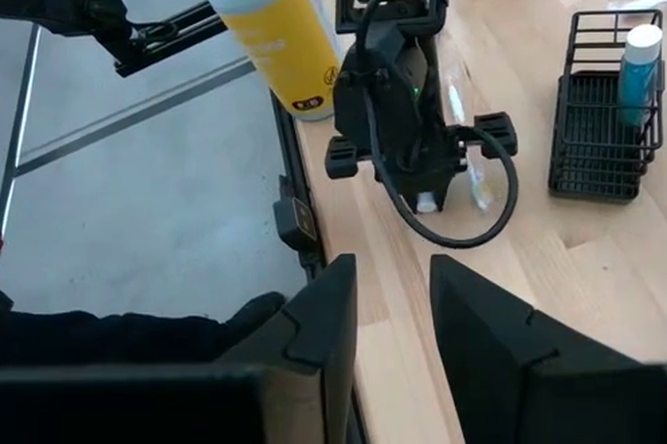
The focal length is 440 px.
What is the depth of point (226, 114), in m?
1.873
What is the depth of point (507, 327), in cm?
6.9
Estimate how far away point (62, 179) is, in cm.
200.3
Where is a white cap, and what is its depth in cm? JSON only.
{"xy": [644, 35], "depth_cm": 33.0}
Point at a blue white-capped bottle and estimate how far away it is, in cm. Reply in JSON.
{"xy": [638, 73], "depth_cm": 34.9}
